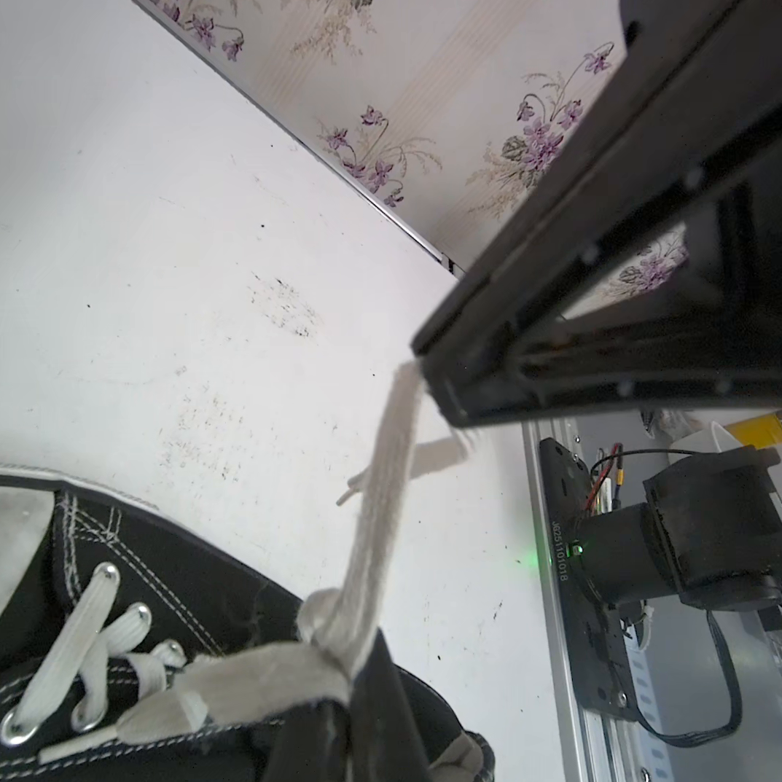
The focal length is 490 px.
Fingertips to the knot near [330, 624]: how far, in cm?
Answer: 1.0 centimeters.
